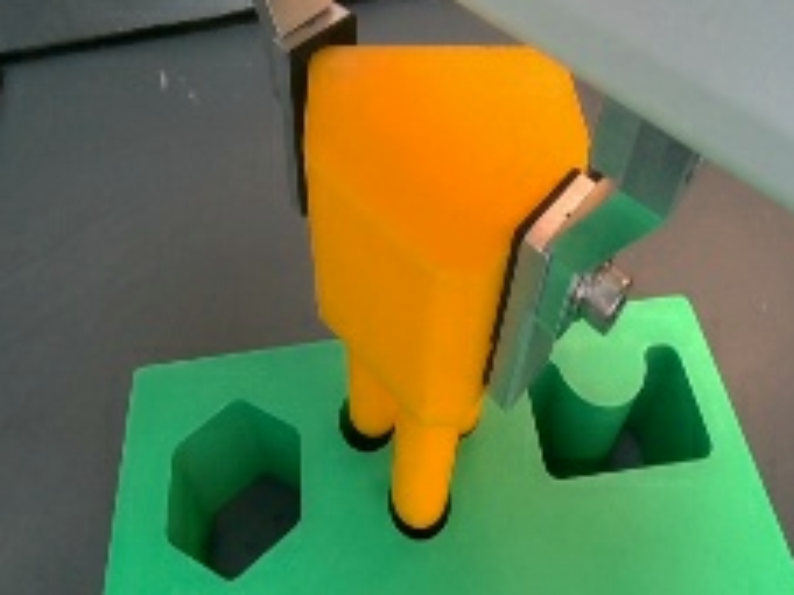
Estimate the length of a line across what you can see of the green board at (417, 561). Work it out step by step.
True size ≈ 22.8 cm
Edges: (110, 561), (792, 561)
Size in the image = 792 − 110 = 682 px
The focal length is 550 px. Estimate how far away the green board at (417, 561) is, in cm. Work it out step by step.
Depth = focal length × true size / size in the image = 550 × 22.8 / 682 = 18.4 cm
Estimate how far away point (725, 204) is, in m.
0.311
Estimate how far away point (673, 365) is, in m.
0.217
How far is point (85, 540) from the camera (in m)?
0.242
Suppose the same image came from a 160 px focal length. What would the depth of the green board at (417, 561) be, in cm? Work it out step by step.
Depth = focal length × true size / size in the image = 160 × 22.8 / 682 = 5.3 cm
